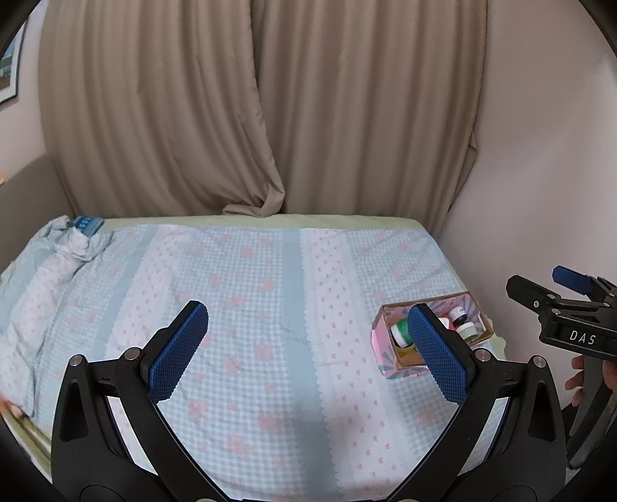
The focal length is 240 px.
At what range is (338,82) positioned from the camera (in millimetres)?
743

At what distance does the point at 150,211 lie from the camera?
36.94 inches

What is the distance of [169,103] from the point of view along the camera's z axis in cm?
68.4

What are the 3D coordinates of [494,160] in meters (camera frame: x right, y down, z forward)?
(0.767, -0.321, 0.711)

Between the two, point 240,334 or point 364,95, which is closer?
point 240,334

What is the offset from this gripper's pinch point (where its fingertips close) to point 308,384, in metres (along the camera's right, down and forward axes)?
(0.002, 0.306, 0.349)

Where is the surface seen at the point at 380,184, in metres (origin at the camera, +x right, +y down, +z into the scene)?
(0.334, -0.251, 1.046)

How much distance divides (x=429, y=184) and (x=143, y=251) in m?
1.278

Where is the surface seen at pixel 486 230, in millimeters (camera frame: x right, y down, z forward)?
(754, -34, 794)

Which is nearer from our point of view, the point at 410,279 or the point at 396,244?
the point at 410,279

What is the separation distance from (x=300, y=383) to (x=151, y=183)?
0.951 metres

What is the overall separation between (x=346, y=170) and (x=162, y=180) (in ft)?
2.602

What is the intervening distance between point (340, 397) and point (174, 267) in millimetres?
646

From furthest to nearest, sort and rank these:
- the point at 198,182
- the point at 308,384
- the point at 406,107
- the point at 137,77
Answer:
the point at 198,182
the point at 406,107
the point at 137,77
the point at 308,384

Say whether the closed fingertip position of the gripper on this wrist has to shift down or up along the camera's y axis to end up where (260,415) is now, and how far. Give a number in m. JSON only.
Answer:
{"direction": "down", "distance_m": 0.350}

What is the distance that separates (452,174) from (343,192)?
528 mm

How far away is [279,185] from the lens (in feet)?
3.018

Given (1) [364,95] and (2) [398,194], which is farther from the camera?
(2) [398,194]

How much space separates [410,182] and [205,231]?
37.35 inches

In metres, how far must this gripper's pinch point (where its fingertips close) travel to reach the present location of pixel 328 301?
0.573

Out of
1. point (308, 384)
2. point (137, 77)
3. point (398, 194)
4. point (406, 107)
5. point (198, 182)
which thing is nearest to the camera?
point (308, 384)

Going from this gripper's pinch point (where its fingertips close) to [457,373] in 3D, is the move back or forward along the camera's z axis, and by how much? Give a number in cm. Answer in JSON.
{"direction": "back", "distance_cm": 6.9}

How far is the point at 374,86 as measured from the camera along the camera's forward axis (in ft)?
2.474

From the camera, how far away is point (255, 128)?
74.3 cm

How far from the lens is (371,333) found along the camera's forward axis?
59.9cm

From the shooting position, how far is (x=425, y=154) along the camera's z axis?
94.0 cm

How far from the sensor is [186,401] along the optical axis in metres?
0.397
